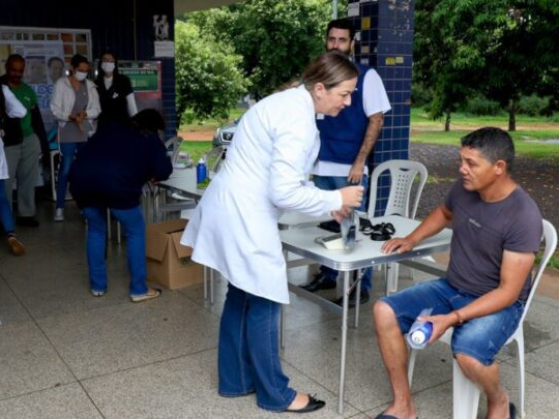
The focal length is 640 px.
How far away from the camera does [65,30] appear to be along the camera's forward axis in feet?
24.8

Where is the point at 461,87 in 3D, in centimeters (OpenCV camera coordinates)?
(381, -257, 1359)

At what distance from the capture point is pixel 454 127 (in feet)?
88.7

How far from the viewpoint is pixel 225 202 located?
247cm

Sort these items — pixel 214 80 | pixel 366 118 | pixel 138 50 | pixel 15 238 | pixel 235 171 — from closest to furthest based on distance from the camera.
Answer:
pixel 235 171
pixel 366 118
pixel 15 238
pixel 138 50
pixel 214 80

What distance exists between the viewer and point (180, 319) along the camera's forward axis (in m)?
3.84

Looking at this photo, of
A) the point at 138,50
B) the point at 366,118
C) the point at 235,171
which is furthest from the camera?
the point at 138,50

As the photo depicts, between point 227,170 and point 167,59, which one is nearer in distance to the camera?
point 227,170

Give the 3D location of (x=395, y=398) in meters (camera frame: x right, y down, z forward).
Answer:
(0.48, 0.78, 2.67)

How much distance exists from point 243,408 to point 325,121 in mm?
1932

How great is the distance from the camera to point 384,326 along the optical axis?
103 inches

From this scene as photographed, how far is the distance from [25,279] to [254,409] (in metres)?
2.45

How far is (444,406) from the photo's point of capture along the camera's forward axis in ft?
9.54

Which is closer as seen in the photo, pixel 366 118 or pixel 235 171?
pixel 235 171

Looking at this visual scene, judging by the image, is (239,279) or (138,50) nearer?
(239,279)

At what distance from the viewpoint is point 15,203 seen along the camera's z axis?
715cm

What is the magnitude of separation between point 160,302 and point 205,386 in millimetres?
1197

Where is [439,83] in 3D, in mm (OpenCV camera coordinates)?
(3490, -2760, 14115)

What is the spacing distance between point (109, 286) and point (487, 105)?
89.7 feet

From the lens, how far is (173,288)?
4.36 metres

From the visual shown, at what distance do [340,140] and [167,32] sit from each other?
5197mm

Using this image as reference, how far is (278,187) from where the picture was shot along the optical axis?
232 cm

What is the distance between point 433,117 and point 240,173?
1457 centimetres
